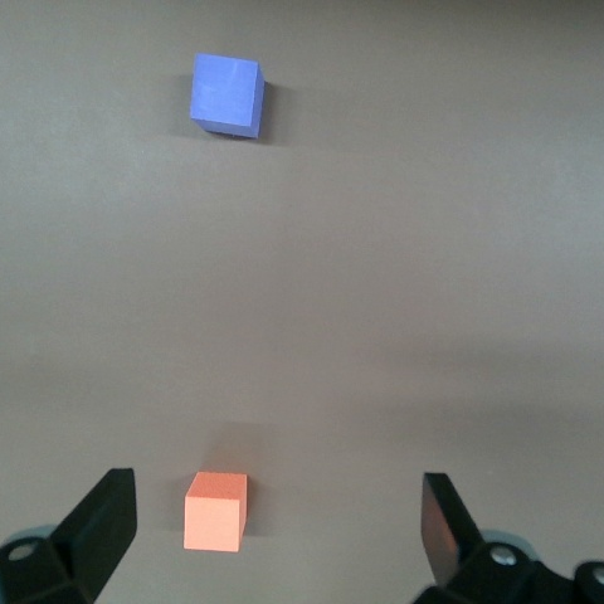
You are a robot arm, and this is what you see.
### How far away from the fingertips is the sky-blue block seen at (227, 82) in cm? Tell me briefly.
About 40.1 centimetres straight-line.

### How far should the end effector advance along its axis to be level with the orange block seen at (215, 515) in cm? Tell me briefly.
34.4 centimetres in the pointing direction.

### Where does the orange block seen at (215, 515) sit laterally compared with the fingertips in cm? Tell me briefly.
Looks like 9.4 centimetres left.

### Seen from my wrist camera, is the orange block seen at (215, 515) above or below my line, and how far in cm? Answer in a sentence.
Moving 21.2 centimetres down aligns it.

